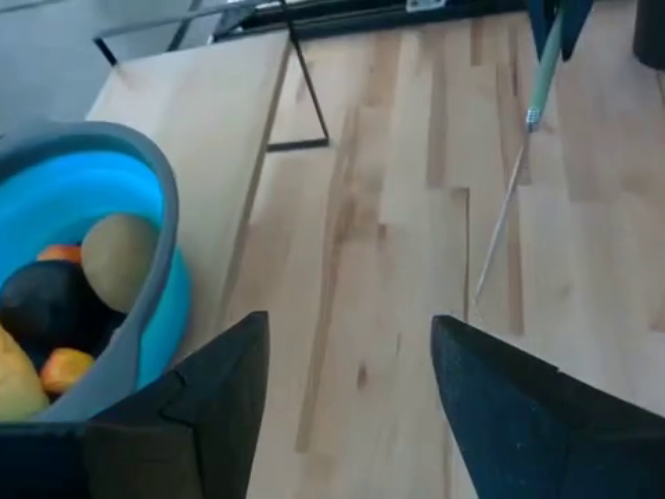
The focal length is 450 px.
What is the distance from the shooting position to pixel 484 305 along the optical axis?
386 mm

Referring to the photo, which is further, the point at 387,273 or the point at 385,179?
the point at 385,179

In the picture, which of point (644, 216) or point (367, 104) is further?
point (367, 104)

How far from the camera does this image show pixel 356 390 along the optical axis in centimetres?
37.4

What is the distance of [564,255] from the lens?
0.393 m

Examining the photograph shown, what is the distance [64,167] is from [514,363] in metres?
0.297

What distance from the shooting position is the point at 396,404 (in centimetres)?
36.0

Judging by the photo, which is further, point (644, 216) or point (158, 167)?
point (644, 216)

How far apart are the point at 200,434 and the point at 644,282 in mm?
406

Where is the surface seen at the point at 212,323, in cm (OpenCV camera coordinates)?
(-7.3, 4.5, 26.7)

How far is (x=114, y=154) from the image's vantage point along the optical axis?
0.877ft

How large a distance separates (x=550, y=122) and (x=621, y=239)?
0.148 metres

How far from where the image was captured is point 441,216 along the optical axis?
0.443 m

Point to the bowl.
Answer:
(162, 208)

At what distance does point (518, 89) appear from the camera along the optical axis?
504 mm

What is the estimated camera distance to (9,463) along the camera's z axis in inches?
1.35

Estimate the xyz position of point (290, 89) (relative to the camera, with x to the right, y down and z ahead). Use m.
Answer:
(-0.057, -0.214, 0.600)

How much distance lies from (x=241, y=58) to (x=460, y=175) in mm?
241
